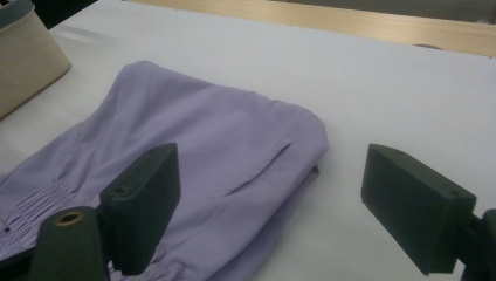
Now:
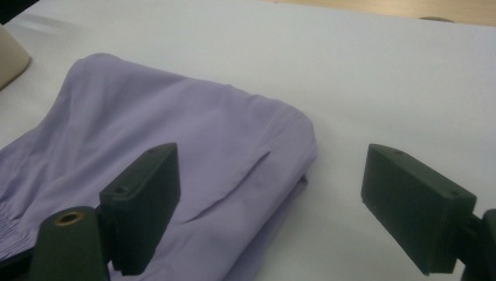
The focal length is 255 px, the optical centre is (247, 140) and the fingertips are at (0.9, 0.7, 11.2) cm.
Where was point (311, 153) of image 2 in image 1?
[324, 145]
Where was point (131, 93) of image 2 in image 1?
[169, 94]
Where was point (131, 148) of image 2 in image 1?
[168, 140]
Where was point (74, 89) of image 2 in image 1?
[121, 89]
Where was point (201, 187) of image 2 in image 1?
[231, 172]
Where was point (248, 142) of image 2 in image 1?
[270, 137]
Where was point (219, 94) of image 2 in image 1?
[245, 98]
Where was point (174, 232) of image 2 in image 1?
[211, 204]
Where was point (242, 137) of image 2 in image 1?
[265, 133]
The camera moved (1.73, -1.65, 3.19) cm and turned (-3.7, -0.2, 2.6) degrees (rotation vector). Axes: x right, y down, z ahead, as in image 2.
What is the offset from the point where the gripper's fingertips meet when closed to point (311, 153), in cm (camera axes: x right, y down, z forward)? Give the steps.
Same point in image 1: (324, 145)
Lens distortion: small
With the camera's turn undone = (324, 145) rotated by (3.7, 0.2, -2.6) degrees = (325, 125)
Parallax in y = 125 − 153 = -28 px
Pixels from centre = 125 − 140 = -15 px
Depth = (focal length × move down − pixels from centre × move ahead) ÷ parallax = (255 × (-1.65) − (-15) × 3.19) ÷ (-28) = (-420.75 − (-47.85)) ÷ (-28) = -372.9 ÷ (-28) = 13.3 cm
Right of the camera = (x − centre x) × depth ÷ focal length = (311 − 247) × 13.3 ÷ 255 = 3.3 cm
Down from the camera = (y − centre y) × depth ÷ focal length = (153 − 140) × 13.3 ÷ 255 = 0.7 cm
Offset = (right, down, depth) − fingertips = (3.3, 0.7, 13.3) − (0.9, 0.7, 11.2) = (2.4, 0.0, 2.1) cm
If I closed now, would that point be between the fingertips? no
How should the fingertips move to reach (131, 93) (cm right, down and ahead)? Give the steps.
Same point in image 1: (169, 94)
Lens distortion: small
With the camera's turn undone = (169, 94) rotated by (3.7, 0.2, -2.6) degrees = (167, 80)
Parallax in x = 167 − 131 = 36 px
Pixels from centre = 167 − 247 = -80 px
Depth = (focal length × move right − pixels from centre × move ahead) ÷ parallax = (255 × 1.73 − (-80) × 3.19) ÷ 36 = (441.15 − (-255.2)) ÷ 36 = 696.35 ÷ 36 = 19.3 cm
Right of the camera = (x − centre x) × depth ÷ focal length = (131 − 247) × 19.3 ÷ 255 = -8.8 cm
Down from the camera = (y − centre y) × depth ÷ focal length = (93 − 140) × 19.3 ÷ 255 = -3.6 cm
Offset = (right, down, depth) − fingertips = (-8.8, -3.6, 19.3) − (0.9, 0.7, 11.2) = (-9.7, -4.3, 8.1) cm
If I closed now, would that point be between the fingertips? no
